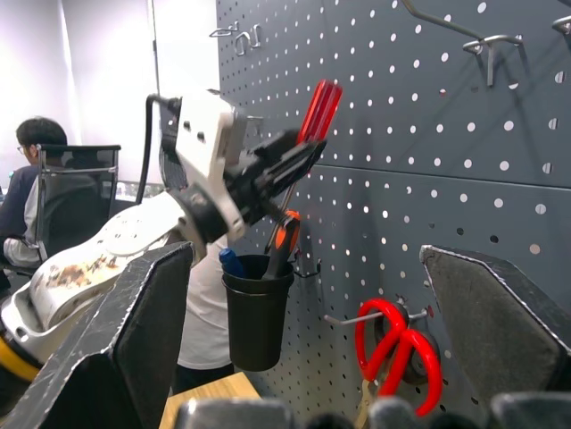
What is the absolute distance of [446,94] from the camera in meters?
0.246

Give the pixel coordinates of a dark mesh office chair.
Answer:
(76, 193)

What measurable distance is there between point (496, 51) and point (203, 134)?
0.194m

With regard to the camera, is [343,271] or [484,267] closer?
[484,267]

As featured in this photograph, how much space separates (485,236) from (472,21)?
13.9 cm

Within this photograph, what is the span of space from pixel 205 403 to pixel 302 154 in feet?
0.913

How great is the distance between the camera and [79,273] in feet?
0.759

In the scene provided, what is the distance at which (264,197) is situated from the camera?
29.6 centimetres

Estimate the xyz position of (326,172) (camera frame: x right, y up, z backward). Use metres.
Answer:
(0.048, 0.043, -0.373)

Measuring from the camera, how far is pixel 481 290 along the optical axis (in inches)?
3.10

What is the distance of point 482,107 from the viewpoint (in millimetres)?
225

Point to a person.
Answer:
(26, 178)

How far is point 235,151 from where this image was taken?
0.262 metres

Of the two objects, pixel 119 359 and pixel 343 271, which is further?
pixel 343 271

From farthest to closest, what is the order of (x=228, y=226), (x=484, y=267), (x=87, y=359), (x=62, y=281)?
(x=228, y=226)
(x=62, y=281)
(x=484, y=267)
(x=87, y=359)

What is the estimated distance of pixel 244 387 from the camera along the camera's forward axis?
629 mm

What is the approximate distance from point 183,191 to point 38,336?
0.134m

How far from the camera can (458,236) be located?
248mm

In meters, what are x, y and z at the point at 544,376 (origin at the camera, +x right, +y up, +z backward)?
(0.046, -0.029, -0.061)
